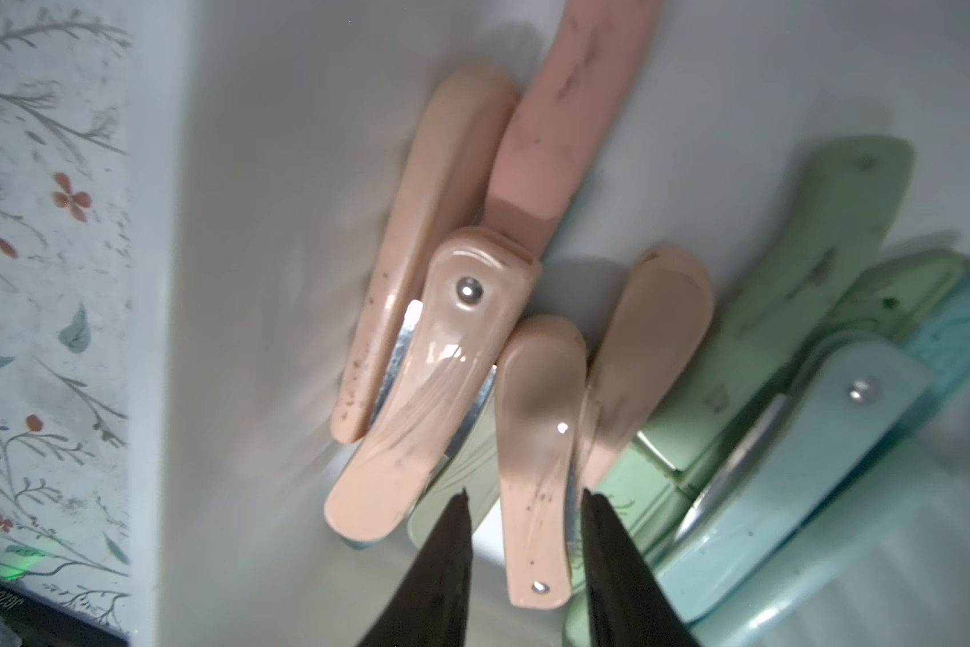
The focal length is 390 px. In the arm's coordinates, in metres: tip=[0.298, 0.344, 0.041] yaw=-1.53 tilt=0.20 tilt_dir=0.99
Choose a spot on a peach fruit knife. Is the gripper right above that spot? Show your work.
Peach fruit knife: at (537, 453)
Where the gripper would land: (538, 493)
Gap right in the picture ~ -0.001 m
Gap up in the picture ~ 0.012 m
Picture right, in the arm's axes = (cos(yaw), sin(yaw)) = (cos(-1.53), sin(-1.53)) = (0.041, -0.999)
Picture up, in the arm's axes = (-sin(yaw), cos(yaw)) = (0.999, 0.041)
Move = gap right * picture right + gap up * picture up = -0.001 * (0.041, -0.999) + 0.012 * (0.999, 0.041) = (0.012, 0.001) m
Goal = tip + move = (0.298, 0.344) + (0.012, 0.001) = (0.310, 0.345) m
Distance to move = sqrt(0.012**2 + 0.001**2) = 0.012 m
Lined up (within 0.02 m)? 0.012 < 0.02, so yes
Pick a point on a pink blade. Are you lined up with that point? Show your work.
Pink blade: at (570, 108)
Where the gripper would land: (538, 493)
Gap right in the picture ~ 0.005 m
Gap up in the picture ~ 0.087 m
Picture right, in the arm's axes = (cos(yaw), sin(yaw)) = (cos(-1.53), sin(-1.53)) = (0.041, -0.999)
Picture up, in the arm's axes = (-sin(yaw), cos(yaw)) = (0.999, 0.041)
Move = gap right * picture right + gap up * picture up = 0.005 * (0.041, -0.999) + 0.087 * (0.999, 0.041) = (0.087, -0.001) m
Goal = tip + move = (0.298, 0.344) + (0.087, -0.001) = (0.385, 0.343) m
Distance to move = sqrt(0.087**2 + (-0.001)**2) = 0.087 m
Lined up (within 0.02 m)? 0.087 >= 0.02, so no
